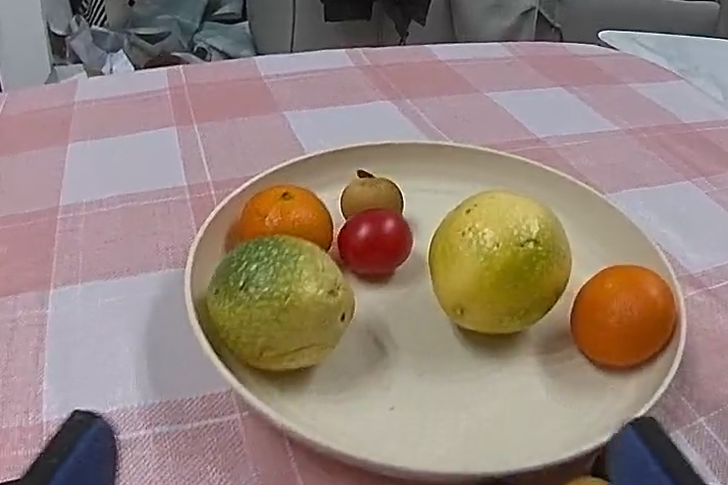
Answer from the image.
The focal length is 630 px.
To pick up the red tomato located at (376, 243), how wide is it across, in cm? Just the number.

3.1

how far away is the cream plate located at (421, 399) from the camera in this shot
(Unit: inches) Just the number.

8.5

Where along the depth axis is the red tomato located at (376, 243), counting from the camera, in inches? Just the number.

10.0

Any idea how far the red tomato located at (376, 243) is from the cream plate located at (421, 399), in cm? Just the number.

7.0

